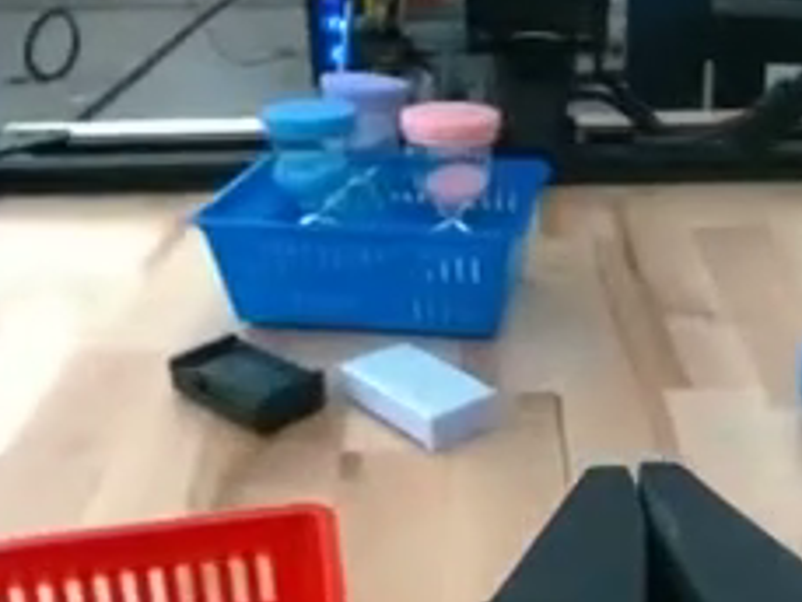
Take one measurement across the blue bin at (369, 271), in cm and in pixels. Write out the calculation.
Actual size: about 14.4 cm
Opposite edges: (211, 248), (523, 248)
Size in pixels = 523 - 211 = 312 px
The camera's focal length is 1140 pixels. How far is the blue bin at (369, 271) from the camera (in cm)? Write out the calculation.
Distance = focal length * actual size / size in pixels = 1140 * 14.4 / 312 = 52.6 cm
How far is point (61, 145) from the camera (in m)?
0.76
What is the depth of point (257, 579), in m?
0.30
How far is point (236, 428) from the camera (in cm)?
45.7
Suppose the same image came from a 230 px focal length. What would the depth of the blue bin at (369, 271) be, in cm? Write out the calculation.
Distance = focal length * actual size / size in pixels = 230 * 14.4 / 312 = 10.6 cm
